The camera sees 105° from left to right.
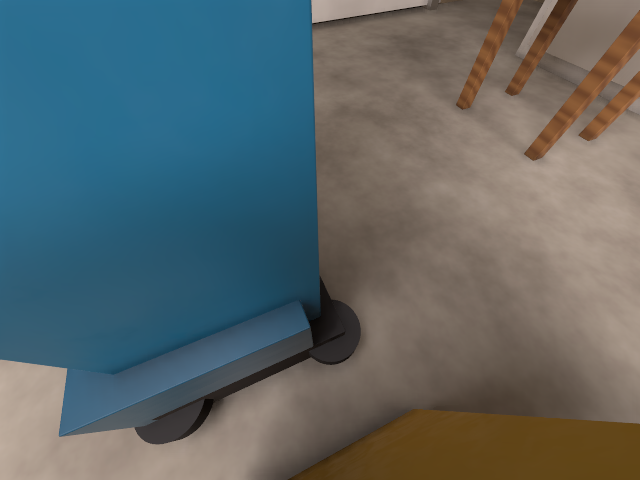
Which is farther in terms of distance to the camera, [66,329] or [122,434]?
[122,434]

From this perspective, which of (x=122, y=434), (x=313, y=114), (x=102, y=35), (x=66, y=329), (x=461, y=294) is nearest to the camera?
(x=102, y=35)

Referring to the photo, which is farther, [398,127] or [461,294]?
[398,127]

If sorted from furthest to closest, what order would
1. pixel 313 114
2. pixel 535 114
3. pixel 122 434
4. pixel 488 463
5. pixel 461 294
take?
1. pixel 535 114
2. pixel 461 294
3. pixel 122 434
4. pixel 488 463
5. pixel 313 114

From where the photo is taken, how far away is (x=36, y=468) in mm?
404

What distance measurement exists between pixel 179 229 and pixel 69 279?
2.85 inches

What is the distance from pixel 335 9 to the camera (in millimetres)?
1485

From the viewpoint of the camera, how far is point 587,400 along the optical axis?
447mm

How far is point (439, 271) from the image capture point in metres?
0.593

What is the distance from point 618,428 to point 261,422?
45.9cm

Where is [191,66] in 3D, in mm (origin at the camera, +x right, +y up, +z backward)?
(-49, 67, -95)

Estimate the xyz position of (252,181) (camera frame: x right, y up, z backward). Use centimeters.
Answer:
(-4.1, 3.5, -14.8)

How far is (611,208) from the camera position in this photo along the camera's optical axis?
2.279 ft

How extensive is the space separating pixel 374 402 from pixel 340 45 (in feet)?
5.373

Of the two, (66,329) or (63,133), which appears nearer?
(63,133)

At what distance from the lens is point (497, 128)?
0.911 m

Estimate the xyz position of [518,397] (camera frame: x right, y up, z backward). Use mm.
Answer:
(364, -288, -451)

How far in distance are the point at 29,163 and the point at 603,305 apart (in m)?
0.882

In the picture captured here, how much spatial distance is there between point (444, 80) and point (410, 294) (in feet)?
3.537

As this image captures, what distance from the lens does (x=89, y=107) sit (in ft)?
0.302

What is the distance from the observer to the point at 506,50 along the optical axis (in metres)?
1.292

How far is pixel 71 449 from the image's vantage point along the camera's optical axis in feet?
1.369

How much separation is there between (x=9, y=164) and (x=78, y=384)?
1.003 feet
